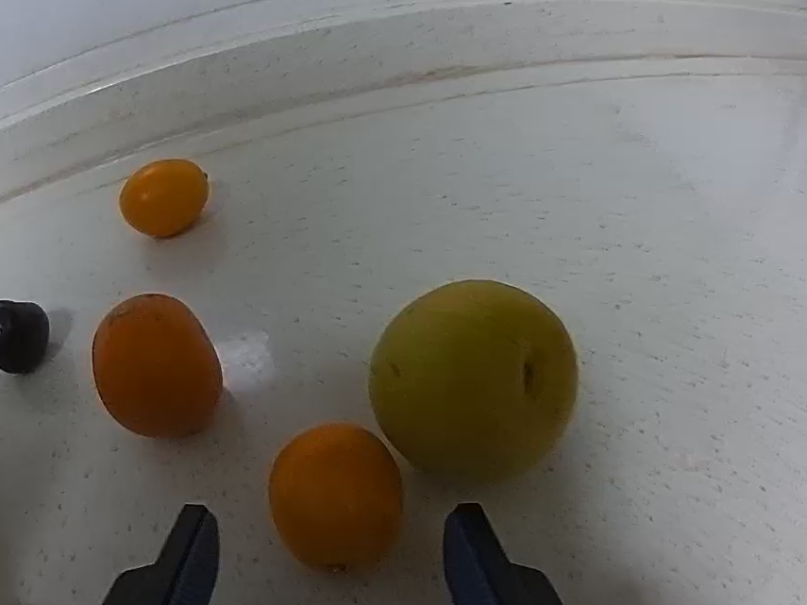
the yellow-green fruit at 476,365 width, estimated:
5 cm
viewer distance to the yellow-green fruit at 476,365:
11 cm
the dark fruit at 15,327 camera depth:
18 cm
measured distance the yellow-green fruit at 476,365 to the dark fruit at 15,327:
16 cm
